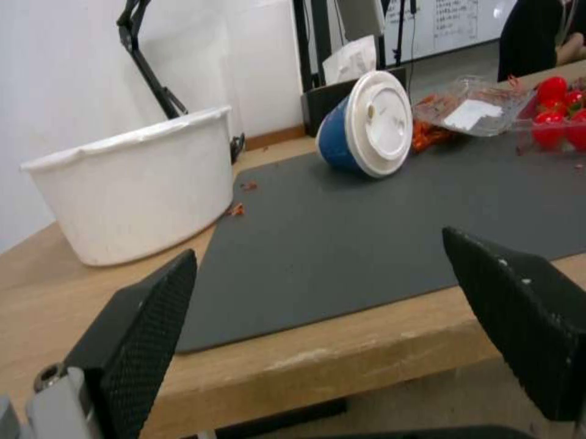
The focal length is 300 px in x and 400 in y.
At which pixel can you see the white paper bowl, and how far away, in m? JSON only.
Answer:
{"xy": [134, 183], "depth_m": 0.278}

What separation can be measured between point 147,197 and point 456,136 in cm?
39.7

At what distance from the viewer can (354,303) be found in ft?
0.59

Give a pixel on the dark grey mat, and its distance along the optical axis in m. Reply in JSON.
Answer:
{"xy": [342, 244], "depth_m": 0.244}

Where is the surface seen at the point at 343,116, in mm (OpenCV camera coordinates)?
(61, -94, 351)

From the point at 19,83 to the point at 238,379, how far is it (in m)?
0.91

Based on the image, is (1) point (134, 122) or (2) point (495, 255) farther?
(1) point (134, 122)

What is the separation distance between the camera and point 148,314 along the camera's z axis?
3.39 inches

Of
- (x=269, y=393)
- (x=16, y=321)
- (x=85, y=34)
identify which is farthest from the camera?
(x=85, y=34)

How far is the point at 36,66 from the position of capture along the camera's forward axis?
0.71m

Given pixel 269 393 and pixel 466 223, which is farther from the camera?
pixel 466 223

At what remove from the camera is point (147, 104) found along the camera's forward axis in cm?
74.5

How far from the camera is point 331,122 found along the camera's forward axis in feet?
1.26

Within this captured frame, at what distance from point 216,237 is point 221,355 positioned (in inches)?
6.18

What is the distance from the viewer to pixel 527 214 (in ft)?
0.71

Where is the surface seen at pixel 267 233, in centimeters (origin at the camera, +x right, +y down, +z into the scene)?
(-2.4, 0.8, 29.6)

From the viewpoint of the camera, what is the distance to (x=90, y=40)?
27.65 inches

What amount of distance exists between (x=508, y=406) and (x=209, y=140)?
1.11m

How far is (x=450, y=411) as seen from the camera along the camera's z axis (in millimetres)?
959
